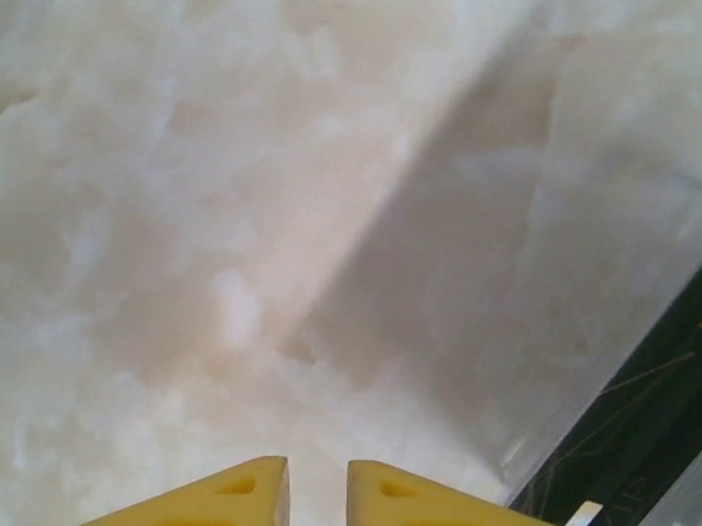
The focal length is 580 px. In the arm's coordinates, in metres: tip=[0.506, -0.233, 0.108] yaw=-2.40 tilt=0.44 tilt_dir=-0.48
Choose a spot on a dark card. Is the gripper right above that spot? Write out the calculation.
Dark card: at (696, 374)
Where the gripper would land: (362, 373)
Error right in the picture: about 0.072 m
Error up in the picture: about 0.013 m
Picture right, in the arm's axes = (cos(yaw), sin(yaw)) = (cos(-2.40), sin(-2.40)) = (-0.737, -0.675)
Picture up, in the arm's axes = (-sin(yaw), cos(yaw)) = (0.675, -0.737)
Move = error right * picture right + error up * picture up = 0.072 * (-0.737, -0.675) + 0.013 * (0.675, -0.737) = (-0.044, -0.058) m
Goal = tip + move = (0.506, -0.233) + (-0.044, -0.058) = (0.462, -0.291) m
Distance to move = sqrt((-0.044)^2 + (-0.058)^2) = 0.073 m
Lined up (within 0.02 m)? 0.073 >= 0.02, so no
